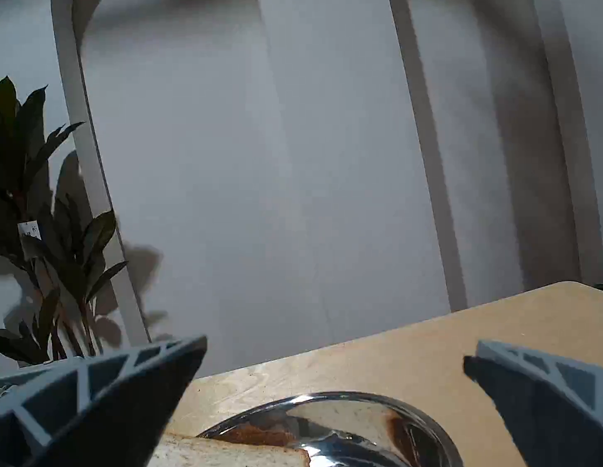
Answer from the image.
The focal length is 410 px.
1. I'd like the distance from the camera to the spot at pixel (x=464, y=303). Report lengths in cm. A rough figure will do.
184 cm, roughly.
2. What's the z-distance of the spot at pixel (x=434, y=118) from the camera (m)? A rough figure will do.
Close to 1.76 m.
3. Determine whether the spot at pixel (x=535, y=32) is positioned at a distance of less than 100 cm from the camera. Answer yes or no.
no
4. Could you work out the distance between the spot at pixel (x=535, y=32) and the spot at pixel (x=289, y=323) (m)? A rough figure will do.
Estimated: 1.81 m.
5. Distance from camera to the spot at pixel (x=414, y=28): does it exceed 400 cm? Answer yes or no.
no
